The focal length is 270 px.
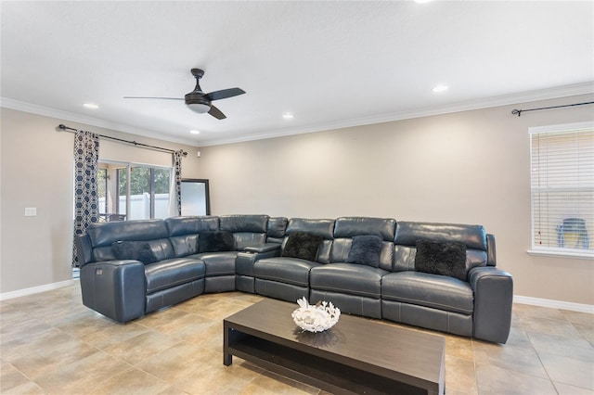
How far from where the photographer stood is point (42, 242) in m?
4.16

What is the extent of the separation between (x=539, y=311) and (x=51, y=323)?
5.73 meters

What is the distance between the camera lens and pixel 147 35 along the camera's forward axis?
2303 mm

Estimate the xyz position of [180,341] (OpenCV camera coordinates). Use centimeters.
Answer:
(-112, 139, 263)

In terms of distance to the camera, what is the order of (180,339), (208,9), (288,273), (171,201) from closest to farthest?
(208,9) → (180,339) → (288,273) → (171,201)

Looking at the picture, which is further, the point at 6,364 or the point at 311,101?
the point at 311,101

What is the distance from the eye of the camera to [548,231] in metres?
3.54

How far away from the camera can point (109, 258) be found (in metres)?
3.52

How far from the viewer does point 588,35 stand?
92.0 inches

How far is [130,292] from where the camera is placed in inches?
119

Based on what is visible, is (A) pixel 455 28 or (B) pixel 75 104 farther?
(B) pixel 75 104

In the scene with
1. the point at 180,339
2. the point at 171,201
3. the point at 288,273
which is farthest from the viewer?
the point at 171,201

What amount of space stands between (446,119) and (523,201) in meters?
1.52

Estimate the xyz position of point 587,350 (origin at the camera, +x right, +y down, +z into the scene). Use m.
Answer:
(2.62, 1.38, 2.46)

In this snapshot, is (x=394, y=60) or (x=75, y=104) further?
(x=75, y=104)

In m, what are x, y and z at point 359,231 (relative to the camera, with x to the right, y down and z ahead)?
(0.90, 0.49, 3.92)

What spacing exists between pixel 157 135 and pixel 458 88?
17.9 feet

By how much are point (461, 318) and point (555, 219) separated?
2.10m

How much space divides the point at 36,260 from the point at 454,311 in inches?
222

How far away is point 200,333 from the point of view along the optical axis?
280 cm

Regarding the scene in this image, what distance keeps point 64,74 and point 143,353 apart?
306cm

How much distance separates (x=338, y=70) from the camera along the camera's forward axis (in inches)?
118

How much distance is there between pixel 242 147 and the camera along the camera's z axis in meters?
6.11
